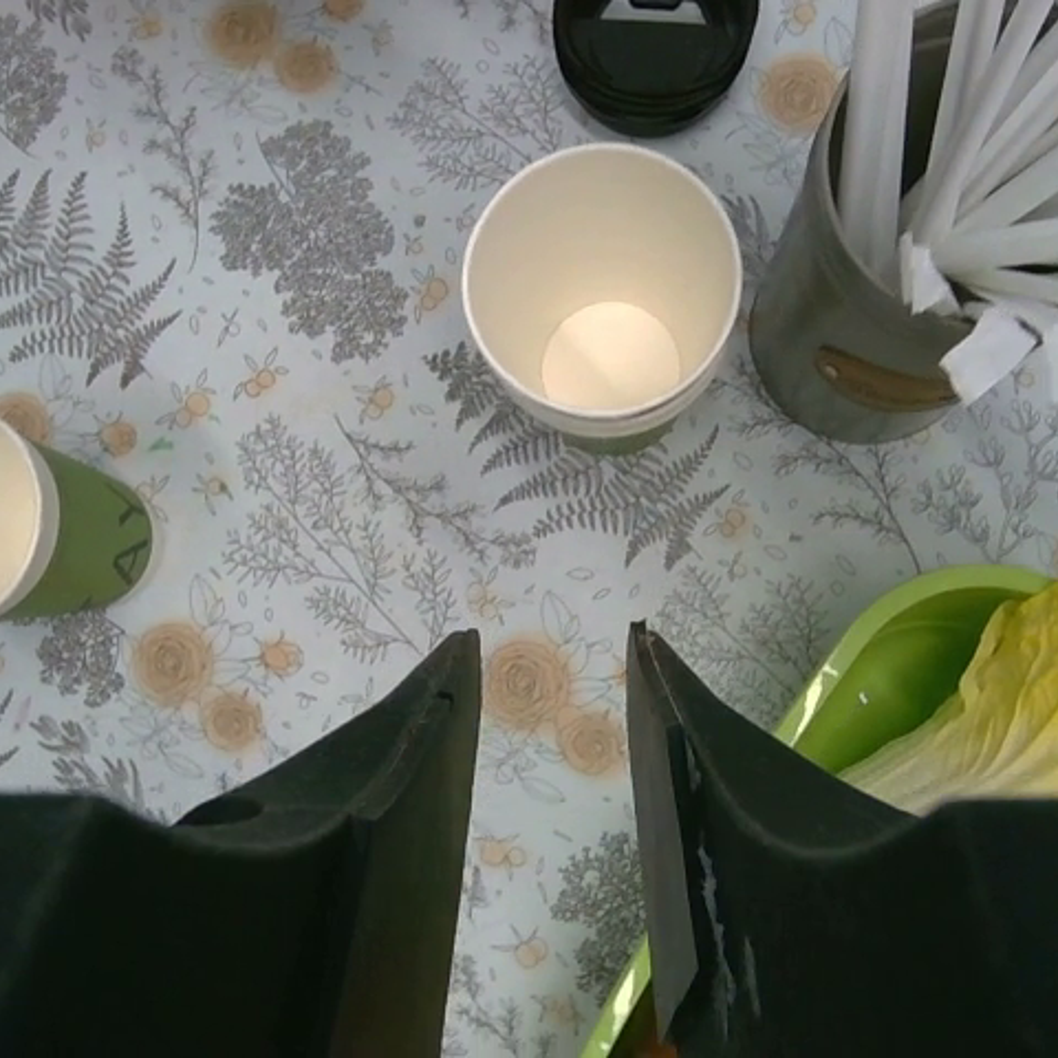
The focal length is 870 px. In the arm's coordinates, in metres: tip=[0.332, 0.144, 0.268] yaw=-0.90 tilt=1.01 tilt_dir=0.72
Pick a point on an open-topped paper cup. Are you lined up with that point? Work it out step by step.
Open-topped paper cup: pixel (600, 270)
Where the gripper would land, going straight down: (602, 654)
Offset right in the image ≈ 0.002 m
Offset up in the image ≈ 0.148 m
Image right, in the arm's axes = (cos(yaw), sin(yaw)) = (cos(-0.90), sin(-0.90)) = (0.622, -0.783)
Image up, in the arm's axes = (-sin(yaw), cos(yaw)) = (0.783, 0.622)
Move = offset right × image right + offset up × image up = 0.002 × (0.622, -0.783) + 0.148 × (0.783, 0.622) = (0.117, 0.090) m
New position = tip + move = (0.332, 0.144) + (0.117, 0.090) = (0.449, 0.234) m
Length of the move = √(0.117² + 0.090²) = 0.148 m
Lined up (within 0.02 m)? 0.148 ≥ 0.02, so no
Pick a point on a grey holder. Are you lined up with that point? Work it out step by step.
Grey holder: pixel (847, 358)
Where the gripper would land, going straight down: (602, 654)
Offset right in the image ≈ 0.090 m
Offset up in the image ≈ 0.104 m
Image right, in the arm's axes = (cos(yaw), sin(yaw)) = (cos(-0.90), sin(-0.90)) = (0.622, -0.783)
Image up, in the arm's axes = (-sin(yaw), cos(yaw)) = (0.783, 0.622)
Move = offset right × image right + offset up × image up = 0.090 × (0.622, -0.783) + 0.104 × (0.783, 0.622) = (0.137, -0.006) m
New position = tip + move = (0.332, 0.144) + (0.137, -0.006) = (0.469, 0.138) m
Length of the move = √(0.137² + (-0.006)²) = 0.137 m
Lined up (within 0.02 m)? 0.137 ≥ 0.02, so no
